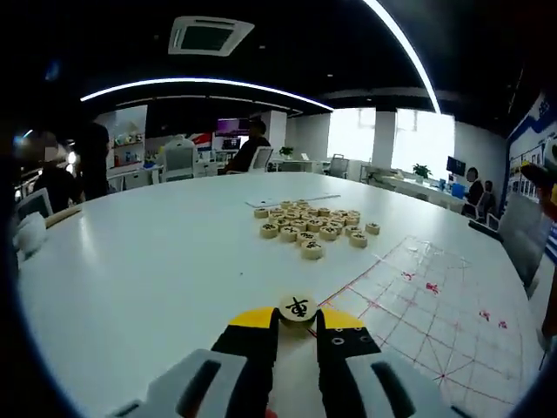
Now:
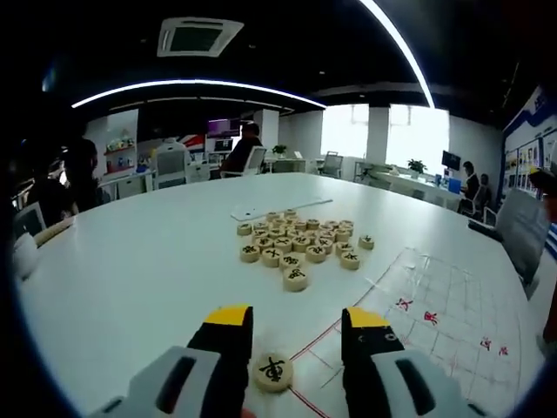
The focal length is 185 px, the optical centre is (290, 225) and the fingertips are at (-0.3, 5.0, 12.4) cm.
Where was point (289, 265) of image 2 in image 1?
[306, 239]
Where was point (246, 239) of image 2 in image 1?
[264, 220]
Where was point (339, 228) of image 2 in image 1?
[348, 216]
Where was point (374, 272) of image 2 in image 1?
[380, 250]
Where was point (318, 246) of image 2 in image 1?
[330, 226]
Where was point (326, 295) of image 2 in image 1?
[339, 265]
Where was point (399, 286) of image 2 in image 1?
[402, 263]
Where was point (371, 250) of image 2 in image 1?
[376, 235]
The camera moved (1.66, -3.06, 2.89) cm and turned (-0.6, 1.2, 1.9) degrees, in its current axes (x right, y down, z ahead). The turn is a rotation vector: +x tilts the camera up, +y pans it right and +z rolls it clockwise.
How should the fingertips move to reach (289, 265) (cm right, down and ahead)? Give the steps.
Same point in image 1: (306, 239)
Lens distortion: small
Corrected for the turn = (306, 239) rotated by (0.6, -1.2, -1.9) degrees = (303, 237)
Disparity in y = 237 − 265 = -28 px
Pixels from centre = 237 − 225 = 12 px
Depth = (focal length × move down − pixels from centre × move ahead) / disparity = (185 × (-3.06) − 12 × 2.89) / (-28) = (-566.1 − 34.68) / (-28) = -600.78 / (-28) = 21.5 cm
Right of the camera ≈ -0.1 cm
Down from the camera ≈ 4.8 cm
From the fingertips = (right, down, depth) − fingertips = (-0.1, 4.8, 21.5) − (-0.3, 5.0, 12.4) = (0.2, -0.2, 9.1) cm
Would the fingertips close on that exact spot? no
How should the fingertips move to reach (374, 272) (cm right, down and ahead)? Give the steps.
Same point in image 1: (380, 250)
Lens distortion: too large to triangulate
Estimated depth ≈ 21.3 cm
Right of the camera ≈ 10.7 cm
Down from the camera ≈ 6.0 cm
From the fingertips = (right, down, depth) − fingertips = (10.7, 6.0, 21.3) − (-0.3, 5.0, 12.4) = (11.0, 1.0, 8.9) cm
Would the fingertips close on that exact spot? no
